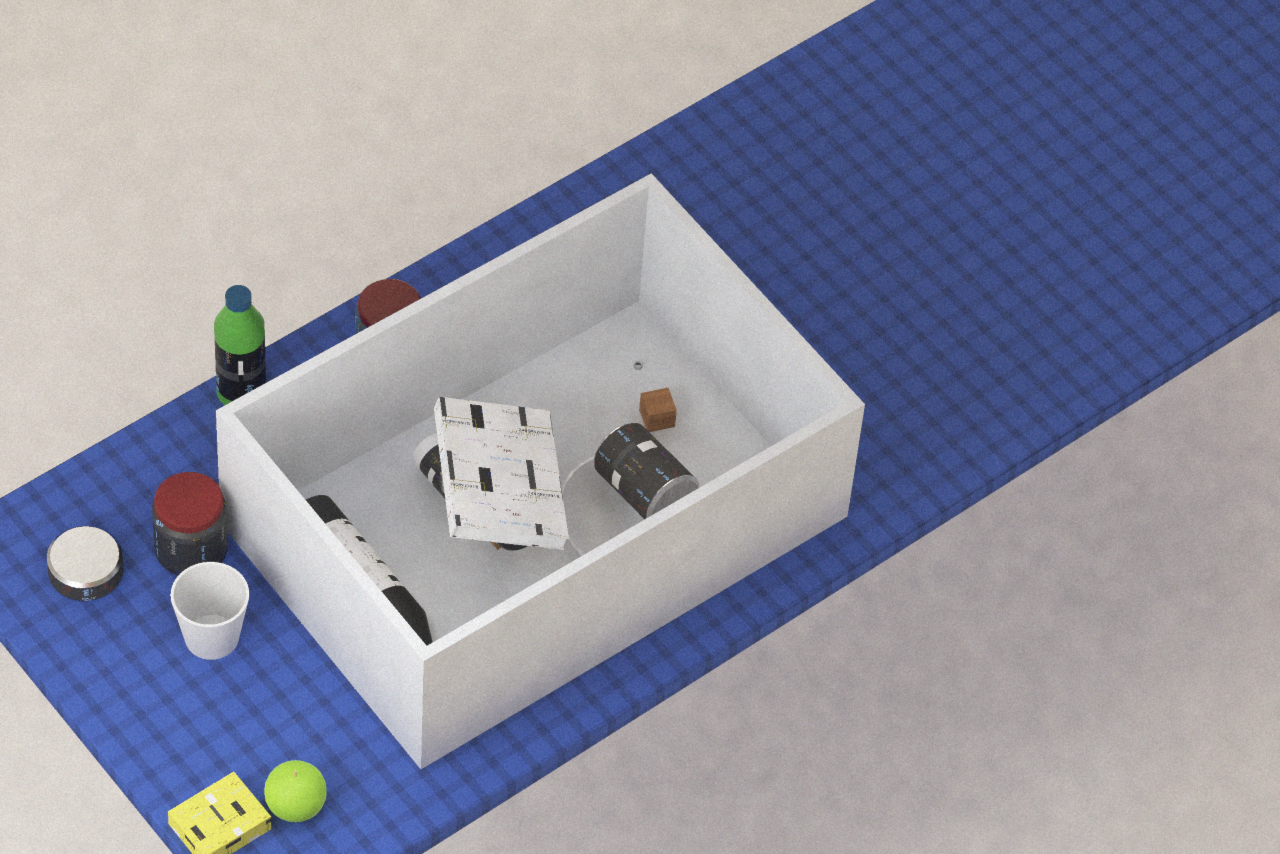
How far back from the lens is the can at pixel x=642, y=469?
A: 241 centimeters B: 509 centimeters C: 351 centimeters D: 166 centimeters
B
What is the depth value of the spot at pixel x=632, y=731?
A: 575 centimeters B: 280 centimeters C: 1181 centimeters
A
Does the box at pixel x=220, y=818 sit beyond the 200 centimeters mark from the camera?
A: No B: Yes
B
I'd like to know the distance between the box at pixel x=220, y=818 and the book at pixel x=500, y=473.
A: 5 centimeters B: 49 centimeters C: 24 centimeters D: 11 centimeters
B
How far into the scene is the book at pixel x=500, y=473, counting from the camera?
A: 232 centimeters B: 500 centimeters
B
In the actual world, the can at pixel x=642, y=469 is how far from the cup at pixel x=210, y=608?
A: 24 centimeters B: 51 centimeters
B
